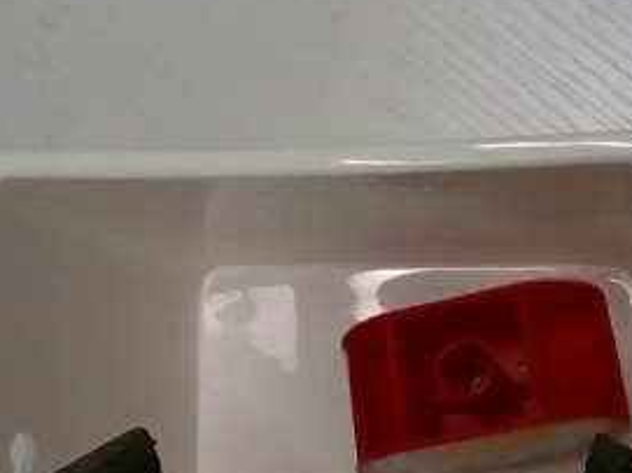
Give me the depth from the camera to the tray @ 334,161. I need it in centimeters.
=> Looks like 15.7 centimeters.
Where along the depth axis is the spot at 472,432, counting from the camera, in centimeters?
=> About 18.9 centimeters from the camera.
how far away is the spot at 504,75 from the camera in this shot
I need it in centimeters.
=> It's 24.4 centimeters away.
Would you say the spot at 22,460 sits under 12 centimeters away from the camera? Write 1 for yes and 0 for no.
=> 0
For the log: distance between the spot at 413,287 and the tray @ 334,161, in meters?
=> The distance is about 0.092 meters.
